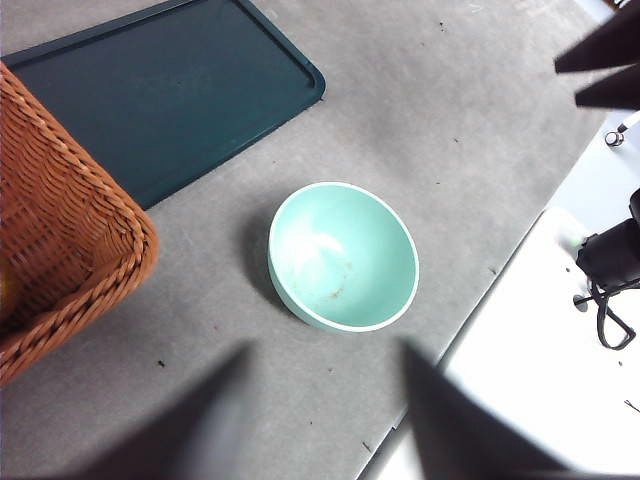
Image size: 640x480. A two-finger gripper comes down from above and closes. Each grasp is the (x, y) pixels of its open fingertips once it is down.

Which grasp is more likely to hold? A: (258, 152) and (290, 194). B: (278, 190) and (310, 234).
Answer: B

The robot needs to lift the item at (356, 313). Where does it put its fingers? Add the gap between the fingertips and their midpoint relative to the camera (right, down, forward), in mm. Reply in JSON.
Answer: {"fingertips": [[344, 270], [402, 348]], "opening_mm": 75, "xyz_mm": [36, 54, 356]}

